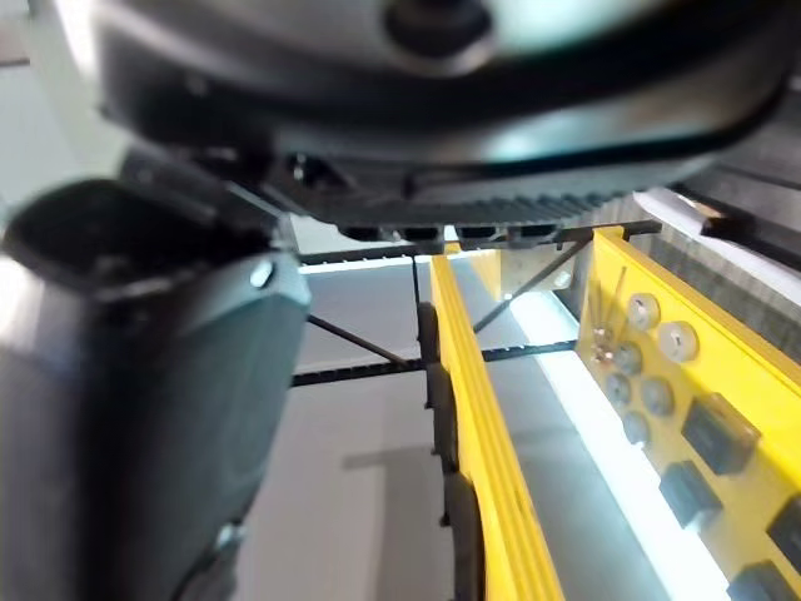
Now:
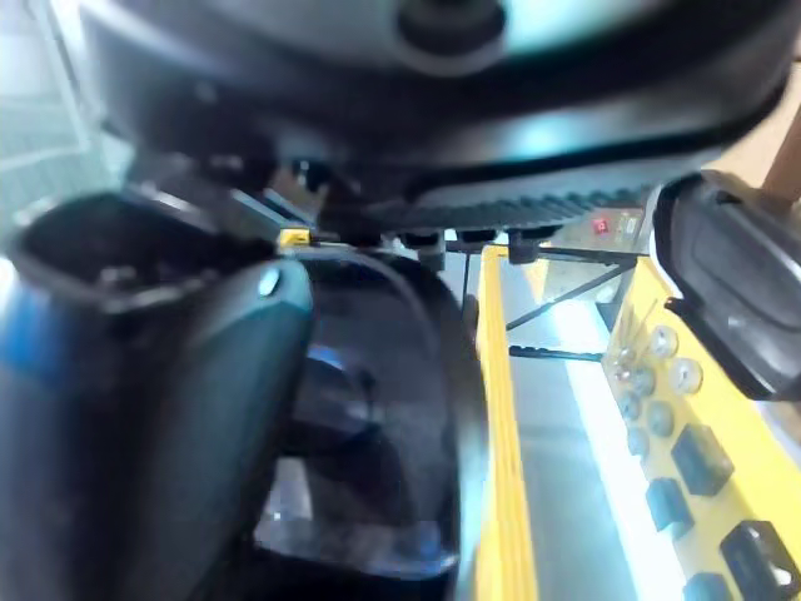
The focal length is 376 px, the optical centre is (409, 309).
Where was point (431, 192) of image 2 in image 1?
on the gripper
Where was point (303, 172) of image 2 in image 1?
on the gripper
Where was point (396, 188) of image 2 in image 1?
on the gripper
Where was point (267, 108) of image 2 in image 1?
on the gripper
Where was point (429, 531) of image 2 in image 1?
out of view
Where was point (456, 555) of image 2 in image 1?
out of view
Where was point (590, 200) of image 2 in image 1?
on the gripper
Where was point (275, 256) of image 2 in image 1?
on the gripper
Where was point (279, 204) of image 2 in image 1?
on the gripper
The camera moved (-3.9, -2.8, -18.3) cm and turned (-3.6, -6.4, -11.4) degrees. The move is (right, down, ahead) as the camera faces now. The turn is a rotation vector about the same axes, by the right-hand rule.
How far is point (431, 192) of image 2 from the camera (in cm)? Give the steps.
In image 1: it moves with the camera, so can't triangulate
Depth by eye ≈ 6.2 cm
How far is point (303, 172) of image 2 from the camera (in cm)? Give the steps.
In image 1: it moves with the camera, so can't triangulate
Depth by eye ≈ 5.8 cm
